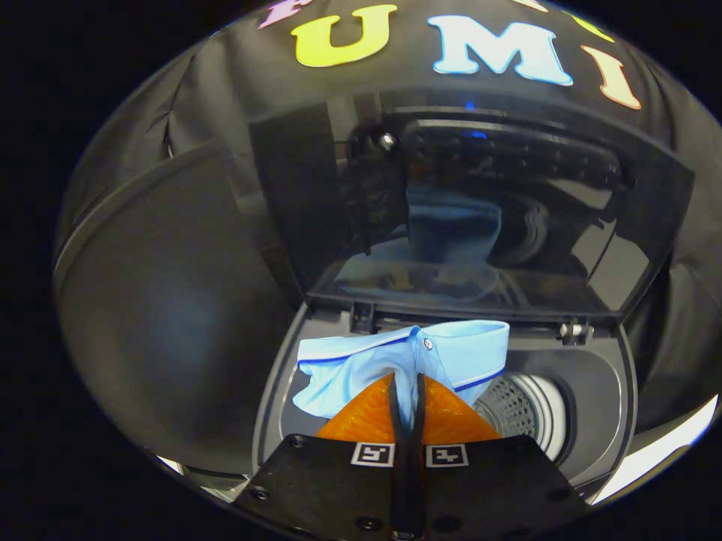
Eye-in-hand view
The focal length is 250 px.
lens-to-lid at (484, 218) distance	14.1 cm.
distance from camera to point (388, 280)	21.1 cm.
point (327, 122) depth estimate	12.9 cm.
the washing machine at (596, 391) range from camera	12.5 cm.
point (476, 101) depth value	9.1 cm.
point (387, 440) depth estimate	7.0 cm.
